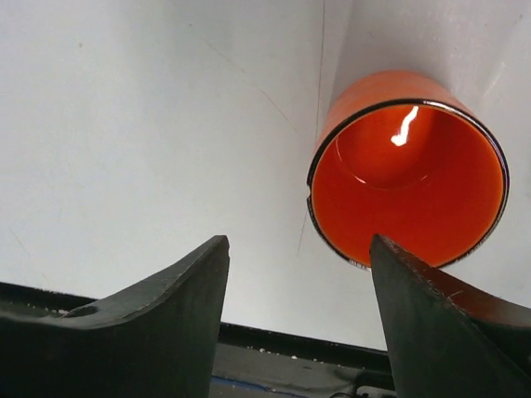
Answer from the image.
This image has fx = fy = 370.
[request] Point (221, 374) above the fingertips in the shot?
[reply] No
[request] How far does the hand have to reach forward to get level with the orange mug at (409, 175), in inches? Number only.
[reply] 3.3
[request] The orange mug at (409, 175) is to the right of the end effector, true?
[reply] Yes
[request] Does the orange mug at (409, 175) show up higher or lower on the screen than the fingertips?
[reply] Higher
